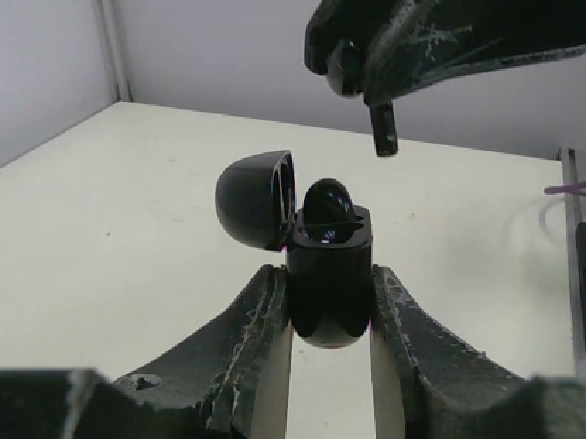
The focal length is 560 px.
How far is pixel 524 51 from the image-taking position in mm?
148

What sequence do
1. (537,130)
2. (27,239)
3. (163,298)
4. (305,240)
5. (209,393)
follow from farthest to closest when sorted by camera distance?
1. (537,130)
2. (27,239)
3. (163,298)
4. (305,240)
5. (209,393)

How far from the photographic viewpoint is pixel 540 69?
28.50 inches

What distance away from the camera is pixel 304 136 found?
806 millimetres

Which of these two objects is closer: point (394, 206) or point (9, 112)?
point (394, 206)

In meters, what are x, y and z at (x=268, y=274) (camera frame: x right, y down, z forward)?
(-0.006, 0.013, 0.136)

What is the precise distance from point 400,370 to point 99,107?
0.949m

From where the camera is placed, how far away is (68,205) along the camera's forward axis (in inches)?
26.08

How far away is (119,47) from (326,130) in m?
0.390

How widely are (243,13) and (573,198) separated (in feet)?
1.758

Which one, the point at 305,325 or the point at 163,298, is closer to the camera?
the point at 305,325

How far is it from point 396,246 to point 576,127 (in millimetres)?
371

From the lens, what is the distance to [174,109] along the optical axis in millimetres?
907

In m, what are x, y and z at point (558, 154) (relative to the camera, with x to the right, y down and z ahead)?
(0.383, -0.094, 0.772)

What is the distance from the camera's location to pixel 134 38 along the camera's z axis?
3.039 feet

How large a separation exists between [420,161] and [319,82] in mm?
216

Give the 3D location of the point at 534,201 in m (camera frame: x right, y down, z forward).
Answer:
(0.288, -0.022, 0.640)

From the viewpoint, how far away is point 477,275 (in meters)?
0.528

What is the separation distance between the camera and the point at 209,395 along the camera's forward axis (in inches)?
2.60

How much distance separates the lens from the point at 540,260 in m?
0.544

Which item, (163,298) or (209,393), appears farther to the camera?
(163,298)

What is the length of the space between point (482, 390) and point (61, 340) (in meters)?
0.470

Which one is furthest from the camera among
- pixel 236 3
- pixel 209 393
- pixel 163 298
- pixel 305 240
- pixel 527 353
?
pixel 236 3
